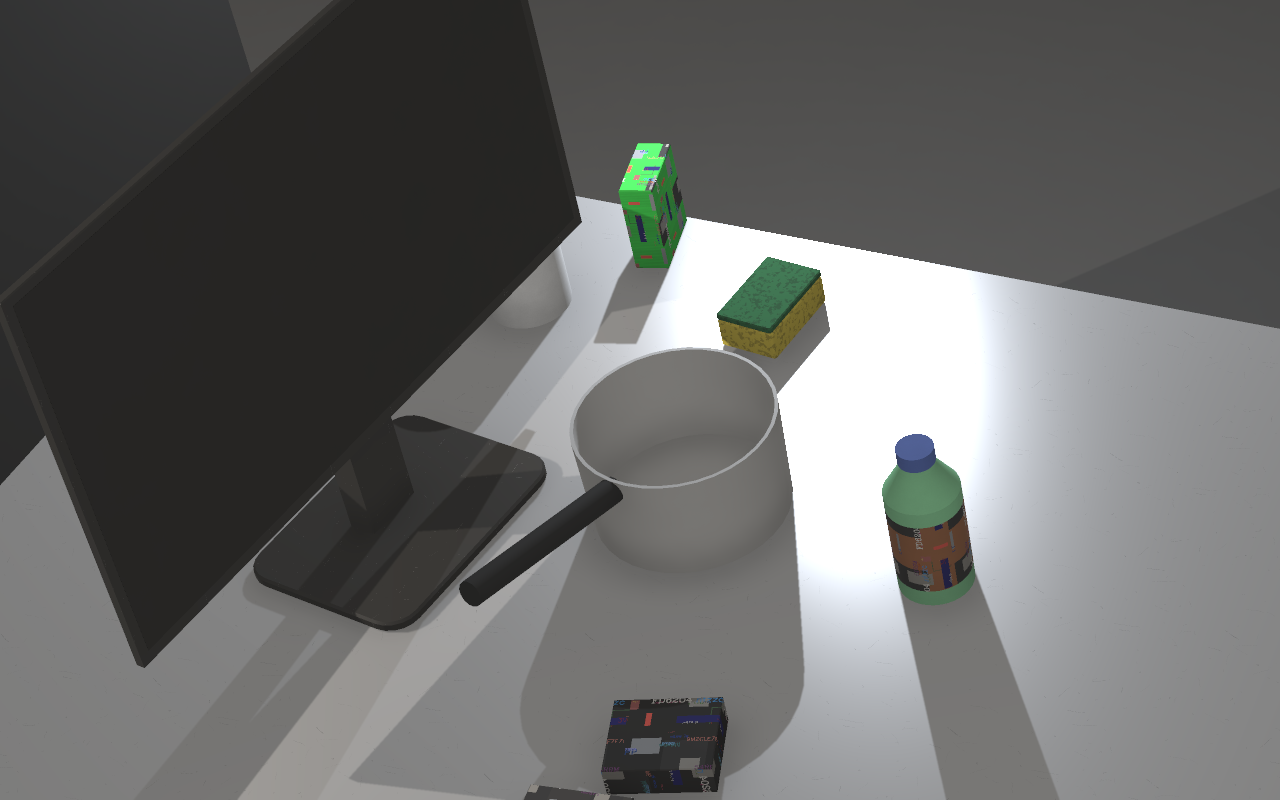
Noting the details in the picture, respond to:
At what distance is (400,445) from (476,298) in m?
0.155

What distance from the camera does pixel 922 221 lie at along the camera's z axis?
3905 mm

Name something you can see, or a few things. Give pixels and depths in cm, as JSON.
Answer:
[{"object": "bottle", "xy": [927, 525], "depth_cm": 248.3}, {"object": "sponge", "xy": [771, 307], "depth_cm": 279.5}]

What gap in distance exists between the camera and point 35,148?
9.506 feet

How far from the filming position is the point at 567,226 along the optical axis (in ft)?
9.192

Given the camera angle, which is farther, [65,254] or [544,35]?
[544,35]

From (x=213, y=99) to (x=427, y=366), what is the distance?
21.59 inches

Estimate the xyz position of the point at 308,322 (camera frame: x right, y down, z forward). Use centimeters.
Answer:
(-25.8, -6.0, 254.4)

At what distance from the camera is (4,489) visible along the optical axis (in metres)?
2.853

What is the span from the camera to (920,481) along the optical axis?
247.2 centimetres

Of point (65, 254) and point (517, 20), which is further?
point (517, 20)

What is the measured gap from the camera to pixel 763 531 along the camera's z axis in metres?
2.619

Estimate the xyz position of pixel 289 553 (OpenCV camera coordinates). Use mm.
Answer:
(-290, 127, 2706)

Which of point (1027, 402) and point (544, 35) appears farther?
point (544, 35)

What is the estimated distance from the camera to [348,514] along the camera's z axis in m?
2.709

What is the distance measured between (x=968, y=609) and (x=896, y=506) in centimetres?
10.9

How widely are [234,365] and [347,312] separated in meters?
0.131

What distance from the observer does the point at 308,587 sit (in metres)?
2.670
